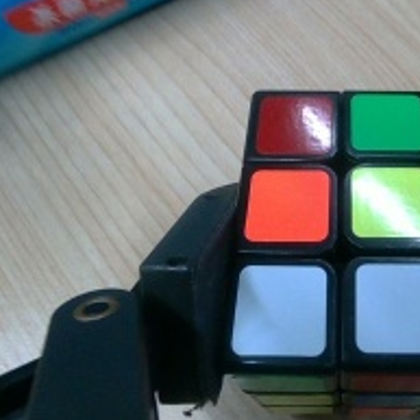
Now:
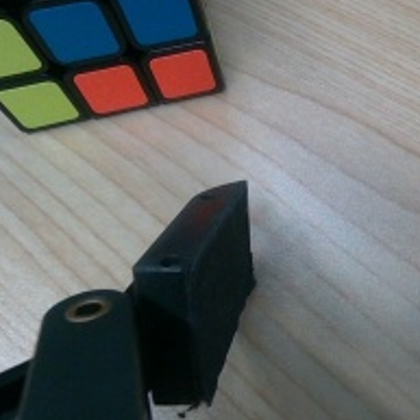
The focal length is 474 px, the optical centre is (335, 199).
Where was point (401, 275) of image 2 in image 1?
out of view
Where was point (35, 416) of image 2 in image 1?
on the gripper
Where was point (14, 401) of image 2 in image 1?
on the gripper
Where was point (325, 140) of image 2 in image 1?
out of view
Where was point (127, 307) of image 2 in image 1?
on the gripper
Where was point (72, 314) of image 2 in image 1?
on the gripper
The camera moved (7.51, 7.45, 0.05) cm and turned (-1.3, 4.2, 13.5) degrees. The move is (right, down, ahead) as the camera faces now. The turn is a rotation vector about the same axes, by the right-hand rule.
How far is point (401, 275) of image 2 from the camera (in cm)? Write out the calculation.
Same point in image 1: out of view, so can't triangulate
Estimated depth: about 10.6 cm
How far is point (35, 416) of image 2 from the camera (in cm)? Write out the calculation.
Same point in image 1: it moves with the camera, so can't triangulate
Estimated depth: about 4.7 cm
